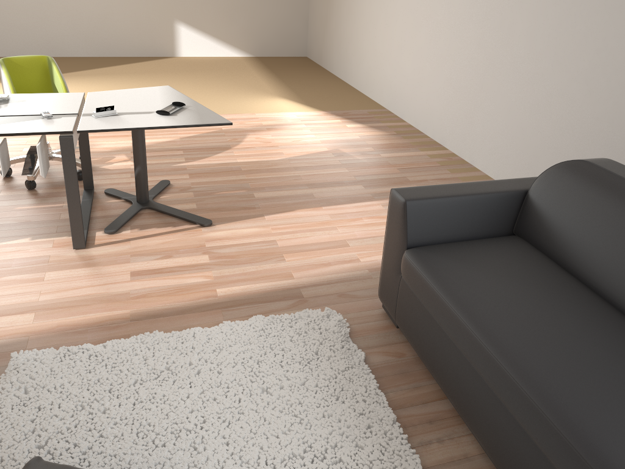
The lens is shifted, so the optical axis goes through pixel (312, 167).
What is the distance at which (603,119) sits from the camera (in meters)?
3.25

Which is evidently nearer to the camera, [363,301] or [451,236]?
[451,236]

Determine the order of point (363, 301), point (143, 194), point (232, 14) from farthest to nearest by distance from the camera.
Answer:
point (232, 14)
point (143, 194)
point (363, 301)

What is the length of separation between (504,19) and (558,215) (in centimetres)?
228

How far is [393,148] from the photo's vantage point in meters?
4.87

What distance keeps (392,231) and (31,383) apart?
5.15 feet

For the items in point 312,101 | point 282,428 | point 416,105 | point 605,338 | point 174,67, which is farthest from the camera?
point 174,67

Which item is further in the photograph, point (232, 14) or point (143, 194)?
point (232, 14)

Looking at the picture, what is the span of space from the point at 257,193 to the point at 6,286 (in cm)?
166

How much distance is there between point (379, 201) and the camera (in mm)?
3813

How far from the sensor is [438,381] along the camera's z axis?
2110 mm

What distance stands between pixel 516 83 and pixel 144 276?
9.61 feet

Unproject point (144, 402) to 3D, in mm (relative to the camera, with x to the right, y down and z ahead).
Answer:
(-622, 866, 1988)

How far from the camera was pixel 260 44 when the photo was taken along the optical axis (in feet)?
28.3

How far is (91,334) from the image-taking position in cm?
236

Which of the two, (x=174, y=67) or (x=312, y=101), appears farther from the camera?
(x=174, y=67)

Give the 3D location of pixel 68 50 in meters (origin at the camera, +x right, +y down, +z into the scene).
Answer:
(-3.56, -1.72, 7.83)

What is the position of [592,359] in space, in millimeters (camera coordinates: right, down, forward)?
(877, 598, 1681)

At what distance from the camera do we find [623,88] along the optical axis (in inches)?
122

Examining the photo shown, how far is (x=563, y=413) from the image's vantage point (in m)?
1.48

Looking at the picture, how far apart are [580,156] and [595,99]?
1.23 ft

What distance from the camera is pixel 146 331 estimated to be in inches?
94.6

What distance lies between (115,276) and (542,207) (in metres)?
2.11
